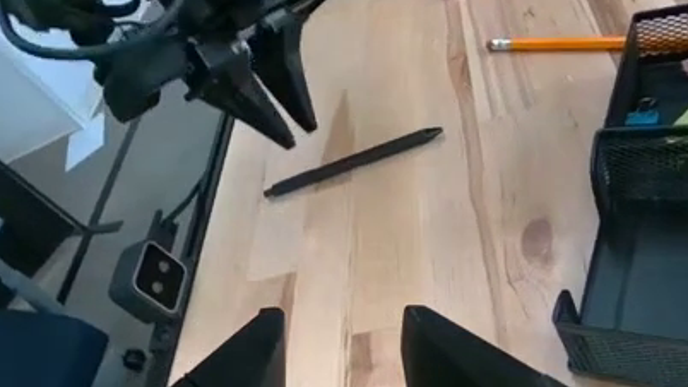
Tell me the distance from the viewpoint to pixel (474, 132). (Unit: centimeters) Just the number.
38.8

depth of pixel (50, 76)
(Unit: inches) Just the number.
110.9

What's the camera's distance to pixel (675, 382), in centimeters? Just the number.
23.0

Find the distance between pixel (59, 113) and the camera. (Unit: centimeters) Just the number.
290.8

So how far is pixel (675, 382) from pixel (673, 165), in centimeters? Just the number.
10.1

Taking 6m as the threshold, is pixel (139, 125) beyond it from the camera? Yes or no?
No

